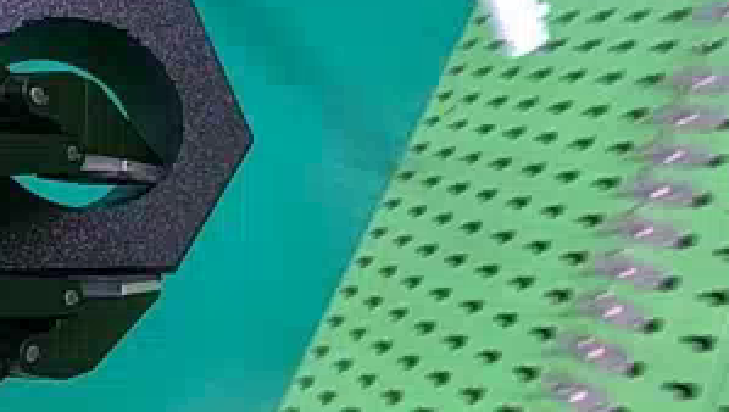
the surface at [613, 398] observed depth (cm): 53
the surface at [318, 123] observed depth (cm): 73
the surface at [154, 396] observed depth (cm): 65
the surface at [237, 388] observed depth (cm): 74
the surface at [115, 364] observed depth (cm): 61
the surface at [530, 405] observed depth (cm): 58
